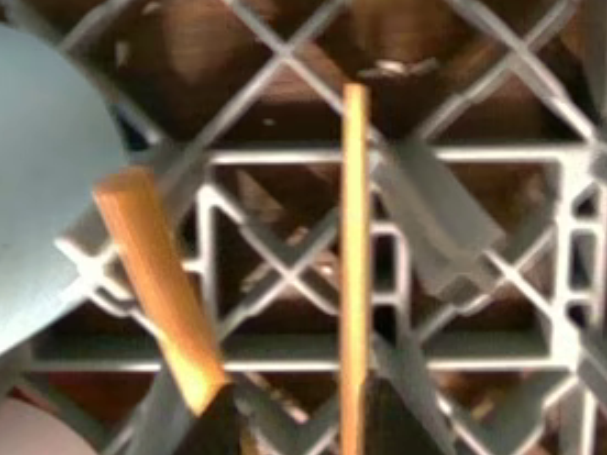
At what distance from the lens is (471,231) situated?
100 millimetres

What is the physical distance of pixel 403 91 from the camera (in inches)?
7.08

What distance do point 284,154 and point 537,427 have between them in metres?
0.09

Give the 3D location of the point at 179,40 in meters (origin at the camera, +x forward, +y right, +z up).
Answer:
(0.178, -0.031, 0.048)

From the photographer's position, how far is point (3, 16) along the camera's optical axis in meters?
0.17

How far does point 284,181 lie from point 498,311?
0.07m

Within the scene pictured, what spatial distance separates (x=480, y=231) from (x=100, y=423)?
138 millimetres

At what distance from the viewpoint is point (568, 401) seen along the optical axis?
19.2 cm

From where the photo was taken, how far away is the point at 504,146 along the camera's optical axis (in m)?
0.17

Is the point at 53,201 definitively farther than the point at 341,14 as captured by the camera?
No

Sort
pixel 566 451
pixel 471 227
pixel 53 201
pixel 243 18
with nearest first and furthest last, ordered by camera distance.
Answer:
pixel 471 227 → pixel 53 201 → pixel 243 18 → pixel 566 451

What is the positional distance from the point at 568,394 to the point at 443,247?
0.11 meters

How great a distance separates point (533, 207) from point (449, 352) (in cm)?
4.2

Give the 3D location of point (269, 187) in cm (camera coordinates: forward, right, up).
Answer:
(18.4, -0.9, 1.0)

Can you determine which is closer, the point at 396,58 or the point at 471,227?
the point at 471,227

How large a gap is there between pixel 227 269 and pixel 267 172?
2.7cm

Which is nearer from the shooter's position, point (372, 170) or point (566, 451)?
point (372, 170)

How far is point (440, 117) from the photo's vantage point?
17.0 cm

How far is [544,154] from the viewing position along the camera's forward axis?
0.17 m

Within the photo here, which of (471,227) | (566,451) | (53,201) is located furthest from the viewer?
(566,451)

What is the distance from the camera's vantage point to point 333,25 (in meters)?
0.18

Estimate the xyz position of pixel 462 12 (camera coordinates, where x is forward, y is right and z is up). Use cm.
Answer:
(16.6, 3.8, 5.1)

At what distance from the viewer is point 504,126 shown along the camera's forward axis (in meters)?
0.18
